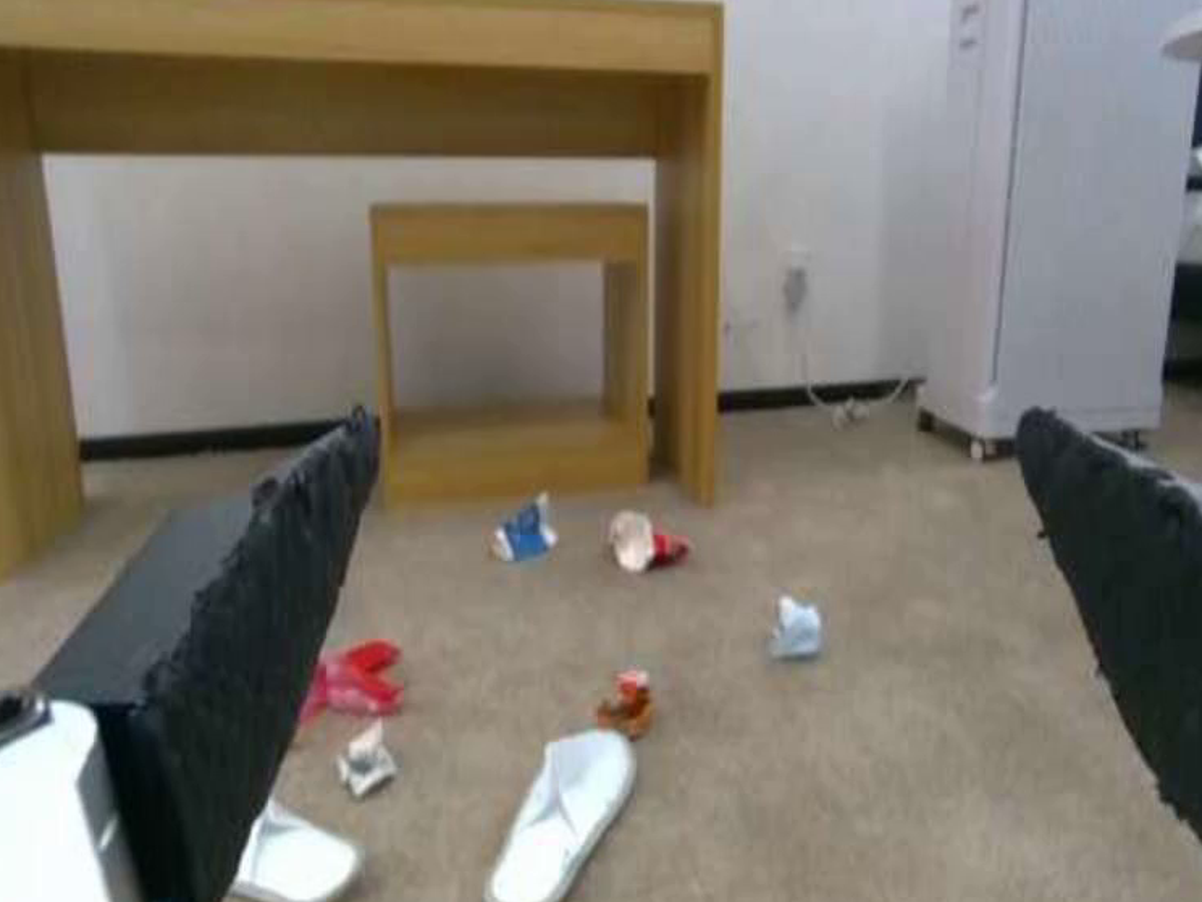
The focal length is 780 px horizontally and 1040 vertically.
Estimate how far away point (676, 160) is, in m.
1.728
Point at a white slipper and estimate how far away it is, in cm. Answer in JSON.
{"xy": [580, 789], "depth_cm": 85.8}
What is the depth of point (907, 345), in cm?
247.1
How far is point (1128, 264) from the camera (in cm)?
191.4
